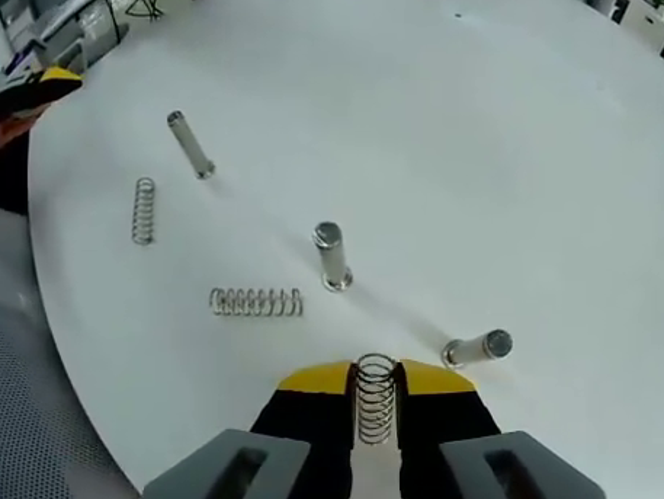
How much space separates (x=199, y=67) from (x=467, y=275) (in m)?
0.346

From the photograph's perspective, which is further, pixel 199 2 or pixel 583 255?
pixel 199 2

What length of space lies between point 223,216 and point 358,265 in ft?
0.319

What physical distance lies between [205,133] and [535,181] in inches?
10.63

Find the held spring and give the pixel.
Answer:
(378,410)

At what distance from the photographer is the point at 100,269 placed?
193 millimetres

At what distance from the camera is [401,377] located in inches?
3.85

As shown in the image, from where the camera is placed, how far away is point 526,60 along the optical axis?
0.860 feet

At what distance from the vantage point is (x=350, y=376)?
0.101 meters

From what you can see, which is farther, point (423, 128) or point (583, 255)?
point (423, 128)

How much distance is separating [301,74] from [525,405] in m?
0.316

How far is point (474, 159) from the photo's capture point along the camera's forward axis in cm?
20.3

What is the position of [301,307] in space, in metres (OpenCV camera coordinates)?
(-0.017, 0.032, 0.171)

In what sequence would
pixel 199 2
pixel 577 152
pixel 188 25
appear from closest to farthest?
1. pixel 577 152
2. pixel 188 25
3. pixel 199 2

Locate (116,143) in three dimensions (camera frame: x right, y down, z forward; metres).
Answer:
(-0.228, -0.103, 0.251)

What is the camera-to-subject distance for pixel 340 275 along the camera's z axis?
159 mm

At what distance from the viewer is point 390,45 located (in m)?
0.275

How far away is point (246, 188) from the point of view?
20.8cm
